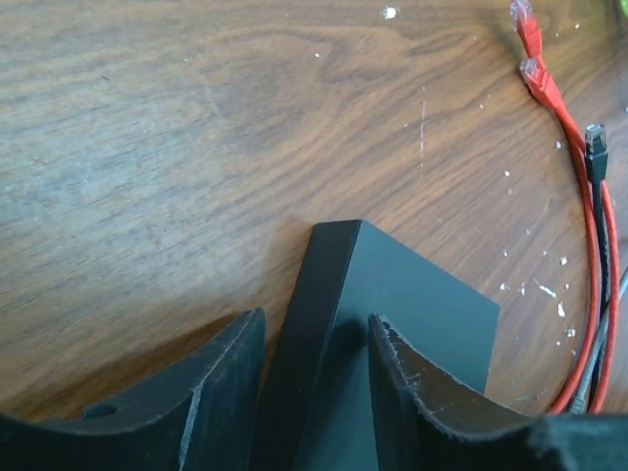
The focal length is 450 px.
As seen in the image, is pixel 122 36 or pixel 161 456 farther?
pixel 122 36

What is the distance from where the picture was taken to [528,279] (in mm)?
278

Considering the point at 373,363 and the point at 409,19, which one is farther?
the point at 409,19

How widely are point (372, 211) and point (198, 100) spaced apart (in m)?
0.083

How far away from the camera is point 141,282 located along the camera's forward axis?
132mm

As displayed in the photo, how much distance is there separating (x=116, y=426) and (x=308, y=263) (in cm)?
10.7

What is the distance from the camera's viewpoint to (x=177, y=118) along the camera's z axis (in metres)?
0.141

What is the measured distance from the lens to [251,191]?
0.156 metres

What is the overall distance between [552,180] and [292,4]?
0.747 ft

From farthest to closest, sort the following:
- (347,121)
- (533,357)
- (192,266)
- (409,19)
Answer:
(533,357)
(409,19)
(347,121)
(192,266)

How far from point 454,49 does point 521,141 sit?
8.1 cm

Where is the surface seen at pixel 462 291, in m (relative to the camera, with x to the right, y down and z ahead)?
(0.063, 0.024, 0.189)

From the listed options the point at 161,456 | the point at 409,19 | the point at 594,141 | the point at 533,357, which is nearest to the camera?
the point at 161,456

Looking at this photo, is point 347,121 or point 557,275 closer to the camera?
point 347,121

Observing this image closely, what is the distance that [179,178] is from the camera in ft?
0.460

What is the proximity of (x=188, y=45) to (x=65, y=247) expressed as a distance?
0.233ft

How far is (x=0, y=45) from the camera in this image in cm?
11.4

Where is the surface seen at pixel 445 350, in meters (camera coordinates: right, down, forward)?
(0.054, 0.047, 0.180)

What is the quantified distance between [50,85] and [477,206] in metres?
0.201

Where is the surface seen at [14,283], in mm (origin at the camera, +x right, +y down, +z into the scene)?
(-73, 12, 113)

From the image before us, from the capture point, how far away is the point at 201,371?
0.307 ft

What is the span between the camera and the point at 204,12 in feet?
0.484

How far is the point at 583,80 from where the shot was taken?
0.351m
